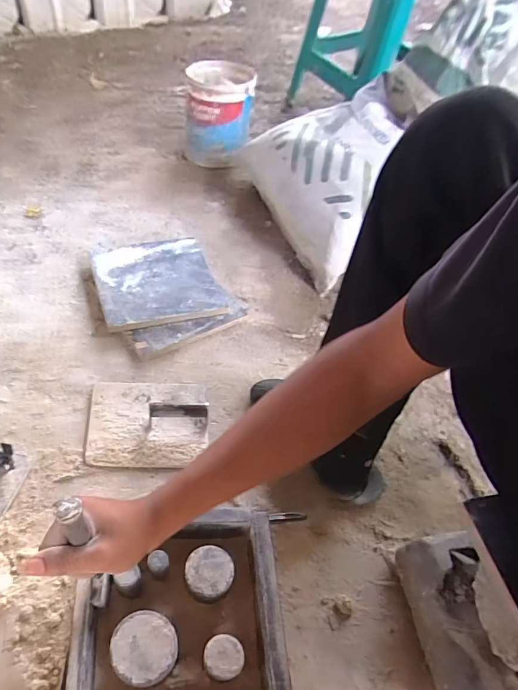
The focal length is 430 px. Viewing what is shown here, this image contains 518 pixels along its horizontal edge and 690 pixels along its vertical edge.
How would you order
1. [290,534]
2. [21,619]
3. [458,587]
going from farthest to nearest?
[290,534] → [458,587] → [21,619]

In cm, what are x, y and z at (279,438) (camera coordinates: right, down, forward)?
(1.6, 8.8, 38.5)

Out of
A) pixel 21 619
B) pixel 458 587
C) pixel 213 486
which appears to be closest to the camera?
pixel 213 486

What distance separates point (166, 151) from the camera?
132.6cm

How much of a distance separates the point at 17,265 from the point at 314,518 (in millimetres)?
802

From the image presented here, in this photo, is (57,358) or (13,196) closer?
(57,358)

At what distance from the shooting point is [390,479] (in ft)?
2.380

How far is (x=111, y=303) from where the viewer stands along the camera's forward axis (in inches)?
33.02

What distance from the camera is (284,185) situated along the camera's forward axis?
106.9cm

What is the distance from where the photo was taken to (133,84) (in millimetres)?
1574

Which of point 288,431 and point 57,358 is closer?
point 288,431

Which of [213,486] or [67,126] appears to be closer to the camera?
[213,486]

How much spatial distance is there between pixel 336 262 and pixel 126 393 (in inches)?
21.25

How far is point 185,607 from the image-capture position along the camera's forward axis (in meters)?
0.487

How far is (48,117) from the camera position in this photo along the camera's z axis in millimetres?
1342

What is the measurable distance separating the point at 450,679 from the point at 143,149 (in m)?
1.354

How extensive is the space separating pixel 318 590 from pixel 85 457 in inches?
16.36

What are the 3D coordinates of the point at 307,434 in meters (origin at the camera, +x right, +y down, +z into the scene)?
(0.041, 0.085, 0.390)

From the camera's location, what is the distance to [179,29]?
1884mm

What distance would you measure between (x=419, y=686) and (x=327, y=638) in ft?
0.405

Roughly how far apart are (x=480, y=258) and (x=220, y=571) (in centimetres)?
40.0

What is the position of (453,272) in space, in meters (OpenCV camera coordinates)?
(0.125, -0.041, 0.329)

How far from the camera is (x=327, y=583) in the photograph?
600 millimetres
